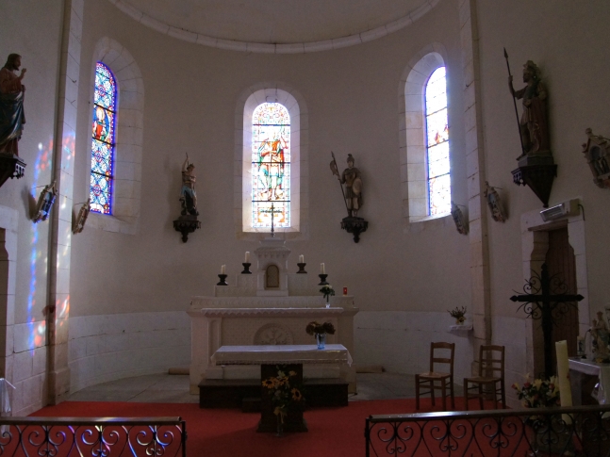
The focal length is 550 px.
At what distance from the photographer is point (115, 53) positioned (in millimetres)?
10428

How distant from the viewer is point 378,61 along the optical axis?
449 inches

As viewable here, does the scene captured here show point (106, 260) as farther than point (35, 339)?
Yes

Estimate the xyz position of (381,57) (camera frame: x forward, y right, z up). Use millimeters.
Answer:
(11394, 1587, 3548)

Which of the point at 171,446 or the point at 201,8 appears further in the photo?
the point at 201,8

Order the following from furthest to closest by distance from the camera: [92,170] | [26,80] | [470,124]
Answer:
1. [92,170]
2. [470,124]
3. [26,80]

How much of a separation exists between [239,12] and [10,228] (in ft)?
22.6

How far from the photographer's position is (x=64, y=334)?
8046 millimetres

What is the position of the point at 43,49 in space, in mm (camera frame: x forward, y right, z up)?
(7670, -3681, 2525)

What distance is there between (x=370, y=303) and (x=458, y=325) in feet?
8.71

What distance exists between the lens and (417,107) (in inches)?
430

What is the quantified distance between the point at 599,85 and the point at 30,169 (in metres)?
6.83

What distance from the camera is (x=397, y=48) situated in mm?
11139

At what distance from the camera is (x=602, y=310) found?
5.44m

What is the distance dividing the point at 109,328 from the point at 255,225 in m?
3.72

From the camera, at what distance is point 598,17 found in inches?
217

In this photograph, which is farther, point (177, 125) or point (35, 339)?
point (177, 125)

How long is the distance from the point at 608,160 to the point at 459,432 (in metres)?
3.13

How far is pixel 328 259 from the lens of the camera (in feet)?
36.9

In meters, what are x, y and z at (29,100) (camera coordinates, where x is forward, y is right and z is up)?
(7.20, -3.64, 1.70)

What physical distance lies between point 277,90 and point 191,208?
3333mm

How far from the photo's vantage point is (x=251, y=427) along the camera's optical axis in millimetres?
6154

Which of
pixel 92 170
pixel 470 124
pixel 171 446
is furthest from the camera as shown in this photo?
pixel 92 170
